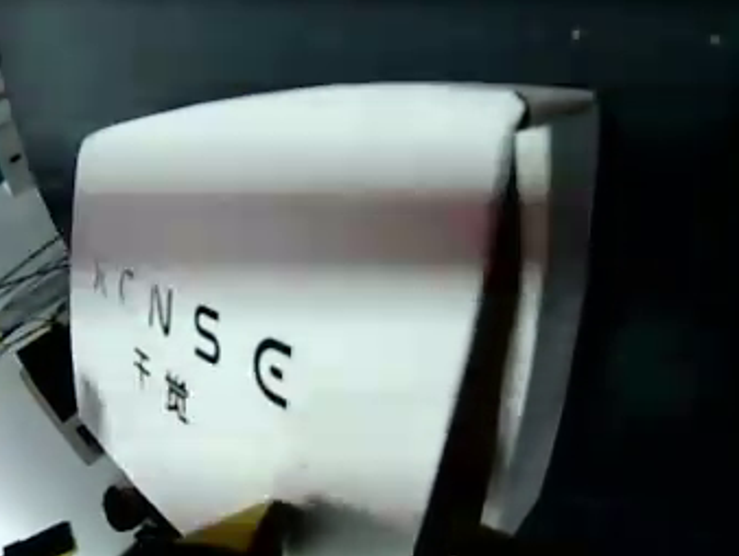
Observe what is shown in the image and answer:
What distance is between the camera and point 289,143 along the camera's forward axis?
97 mm

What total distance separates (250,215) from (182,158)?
0.125 ft

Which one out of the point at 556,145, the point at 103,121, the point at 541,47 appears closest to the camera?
the point at 556,145

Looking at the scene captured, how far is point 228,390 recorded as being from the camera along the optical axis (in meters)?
0.124

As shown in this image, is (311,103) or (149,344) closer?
(311,103)

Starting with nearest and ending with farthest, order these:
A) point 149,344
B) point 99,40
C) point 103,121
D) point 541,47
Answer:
point 541,47, point 149,344, point 99,40, point 103,121

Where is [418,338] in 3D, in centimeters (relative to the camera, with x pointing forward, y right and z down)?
(8.4, 0.9, 1.1)

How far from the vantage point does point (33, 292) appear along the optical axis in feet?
4.655

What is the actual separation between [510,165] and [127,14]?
21.6 cm

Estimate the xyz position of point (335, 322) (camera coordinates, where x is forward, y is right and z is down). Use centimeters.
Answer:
(9.6, -0.7, 0.9)

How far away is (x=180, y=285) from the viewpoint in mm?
135

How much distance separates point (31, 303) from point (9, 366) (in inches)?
64.80

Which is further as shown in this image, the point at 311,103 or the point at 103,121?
the point at 103,121

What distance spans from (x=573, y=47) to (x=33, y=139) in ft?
1.882

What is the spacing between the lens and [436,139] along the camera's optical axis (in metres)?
0.075

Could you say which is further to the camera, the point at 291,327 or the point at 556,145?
the point at 291,327

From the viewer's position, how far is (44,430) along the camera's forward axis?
104.04 inches

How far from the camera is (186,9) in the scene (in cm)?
15.4

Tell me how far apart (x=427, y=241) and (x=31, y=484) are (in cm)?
386.1

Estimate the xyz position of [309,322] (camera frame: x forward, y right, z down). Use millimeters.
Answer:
(100, -13, 10)

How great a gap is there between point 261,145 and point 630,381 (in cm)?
11.5

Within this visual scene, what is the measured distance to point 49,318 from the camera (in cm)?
160.2

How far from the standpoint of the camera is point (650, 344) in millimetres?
102
